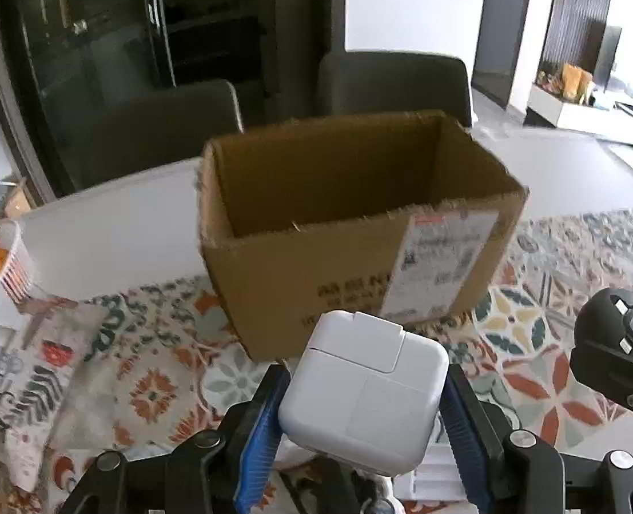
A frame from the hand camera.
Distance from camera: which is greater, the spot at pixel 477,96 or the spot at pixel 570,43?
The spot at pixel 477,96.
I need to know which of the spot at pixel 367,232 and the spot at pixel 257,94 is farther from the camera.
The spot at pixel 257,94.
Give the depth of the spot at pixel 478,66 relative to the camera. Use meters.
3.17 m.
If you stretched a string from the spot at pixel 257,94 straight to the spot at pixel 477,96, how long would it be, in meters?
2.03 m.
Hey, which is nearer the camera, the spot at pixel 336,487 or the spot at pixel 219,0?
The spot at pixel 336,487.
